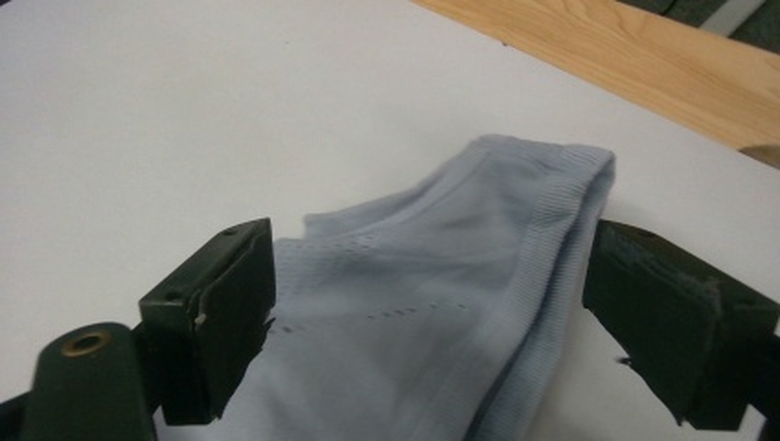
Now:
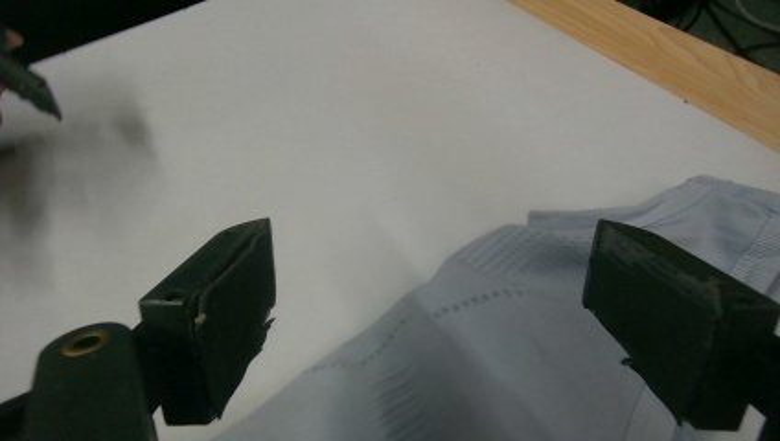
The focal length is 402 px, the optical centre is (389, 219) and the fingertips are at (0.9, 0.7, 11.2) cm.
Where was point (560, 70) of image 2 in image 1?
[375, 32]
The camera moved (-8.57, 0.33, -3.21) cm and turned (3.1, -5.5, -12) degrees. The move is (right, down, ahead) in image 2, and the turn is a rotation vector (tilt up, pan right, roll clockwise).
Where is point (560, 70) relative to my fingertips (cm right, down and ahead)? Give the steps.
Match in image 1: (375, 32)
Lens distortion: small
Without the rotation = (375, 32) rotated by (-3.1, 5.5, 12) degrees = (450, 62)
Parallax in x = 450 − 560 = -110 px
Pixels from centre = 450 − 389 = 61 px
Depth = (focal length × move right − pixels from centre × move ahead) / parallax = (402 × (-8.57) − 61 × (-3.21)) / (-110) = (-3445.14 − (-195.81)) / (-110) = -3249.33 / (-110) = 29.5 cm
Right of the camera ≈ 12.7 cm
Down from the camera ≈ -11.1 cm
Offset = (right, down, depth) − fingertips = (12.7, -11.1, 29.5) − (0.9, 0.7, 11.2) = (11.8, -11.8, 18.3) cm
Between the fingers? no
